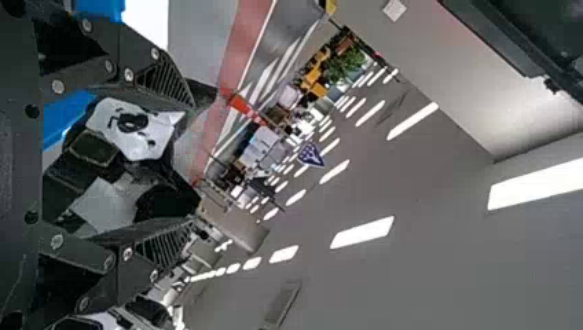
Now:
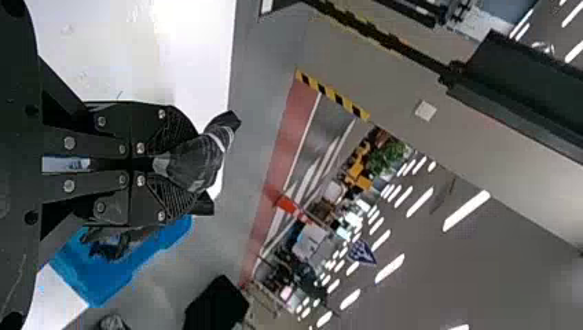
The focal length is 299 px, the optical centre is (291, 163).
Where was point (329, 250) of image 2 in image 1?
[280, 155]
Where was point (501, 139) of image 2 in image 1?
[459, 49]
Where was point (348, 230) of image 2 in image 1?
[300, 137]
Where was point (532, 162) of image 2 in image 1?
[481, 75]
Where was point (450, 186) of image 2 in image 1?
[400, 100]
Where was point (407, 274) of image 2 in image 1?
[350, 177]
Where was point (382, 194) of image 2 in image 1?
[336, 104]
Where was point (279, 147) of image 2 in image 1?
[234, 42]
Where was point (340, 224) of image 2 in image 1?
[292, 131]
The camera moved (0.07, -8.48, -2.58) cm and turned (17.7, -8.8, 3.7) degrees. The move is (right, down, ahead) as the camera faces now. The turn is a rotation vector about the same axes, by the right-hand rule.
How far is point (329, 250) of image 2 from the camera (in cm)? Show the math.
Same point in image 1: (280, 155)
Lens distortion: small
Without the rotation = (280, 155) rotated by (-17.7, 8.8, -3.7) degrees = (330, 249)
Disparity in x = 330 - 329 = 1 px, too small to triangulate
Depth ~ 941.5 cm
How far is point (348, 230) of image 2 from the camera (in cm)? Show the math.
Same point in image 1: (300, 137)
Lens distortion: small
Without the rotation = (300, 137) rotated by (-17.7, 8.8, -3.7) degrees = (349, 229)
Disparity in x = 349 - 348 = 1 px, too small to triangulate
Depth ~ 965.3 cm
